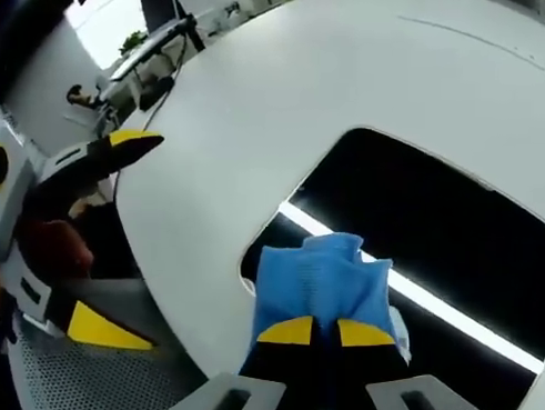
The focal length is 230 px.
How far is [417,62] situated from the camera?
210 mm

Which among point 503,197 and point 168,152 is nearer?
point 503,197

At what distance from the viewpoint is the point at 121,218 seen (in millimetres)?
278

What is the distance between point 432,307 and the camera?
102 mm

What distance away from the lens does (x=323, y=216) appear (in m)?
0.158

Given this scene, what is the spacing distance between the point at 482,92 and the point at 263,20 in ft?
1.911

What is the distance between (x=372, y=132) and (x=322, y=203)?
0.077 meters

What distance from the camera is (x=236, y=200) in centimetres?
20.3

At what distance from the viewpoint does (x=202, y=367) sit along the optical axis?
14.4cm

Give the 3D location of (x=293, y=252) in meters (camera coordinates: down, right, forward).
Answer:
(0.027, 0.012, 0.129)

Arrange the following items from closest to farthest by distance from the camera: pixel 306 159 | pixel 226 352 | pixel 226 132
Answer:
1. pixel 226 352
2. pixel 306 159
3. pixel 226 132

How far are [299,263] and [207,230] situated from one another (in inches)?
4.21

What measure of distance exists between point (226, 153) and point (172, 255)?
0.115 m

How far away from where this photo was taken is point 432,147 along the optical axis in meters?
0.154

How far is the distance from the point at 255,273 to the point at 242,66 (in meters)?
0.346

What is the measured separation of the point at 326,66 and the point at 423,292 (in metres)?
0.279

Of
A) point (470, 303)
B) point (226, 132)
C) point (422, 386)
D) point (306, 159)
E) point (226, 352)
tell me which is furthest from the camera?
point (226, 132)

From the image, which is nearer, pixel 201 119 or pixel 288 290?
pixel 288 290

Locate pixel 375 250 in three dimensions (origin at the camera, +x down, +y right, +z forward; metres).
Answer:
(0.028, 0.063, 0.133)

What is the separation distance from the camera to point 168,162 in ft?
0.929

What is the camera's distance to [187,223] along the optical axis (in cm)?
21.5

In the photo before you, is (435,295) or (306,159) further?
(306,159)

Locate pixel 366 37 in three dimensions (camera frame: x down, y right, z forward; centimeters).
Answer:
(-26.7, 13.2, 27.6)
